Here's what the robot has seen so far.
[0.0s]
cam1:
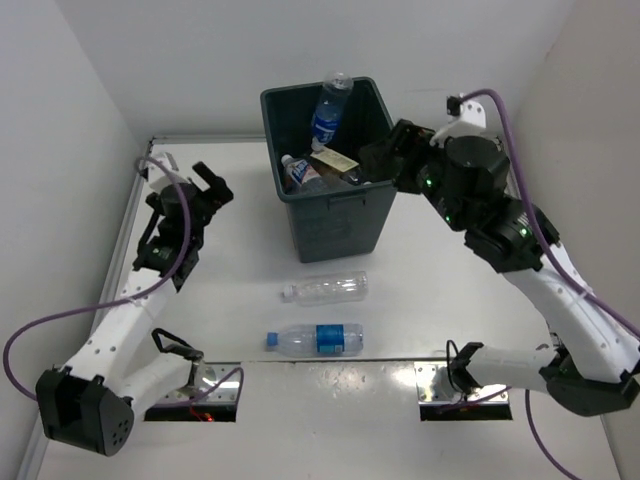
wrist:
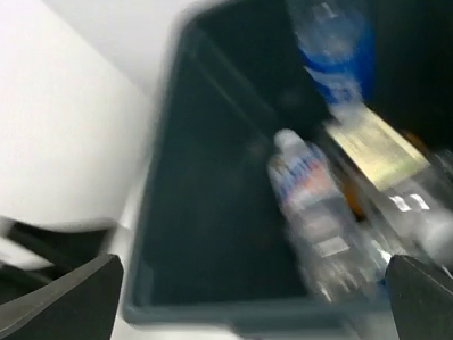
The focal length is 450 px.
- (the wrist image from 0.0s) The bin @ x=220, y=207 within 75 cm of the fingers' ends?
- yes
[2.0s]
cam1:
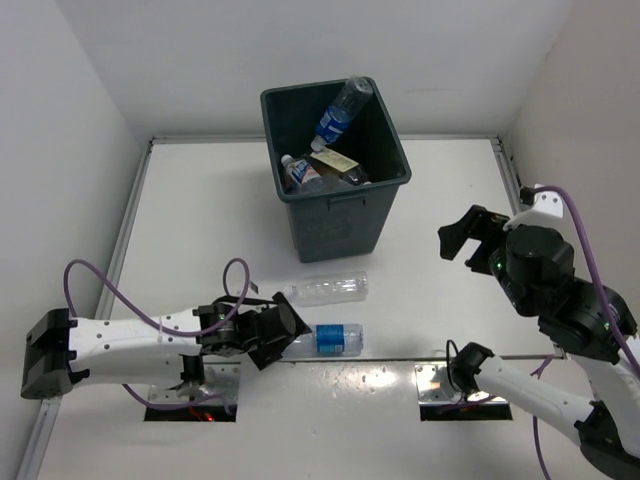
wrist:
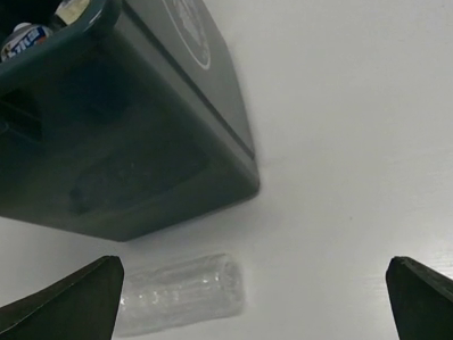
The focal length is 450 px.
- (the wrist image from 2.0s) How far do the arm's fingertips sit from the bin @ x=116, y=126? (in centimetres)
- 20.5 cm away.
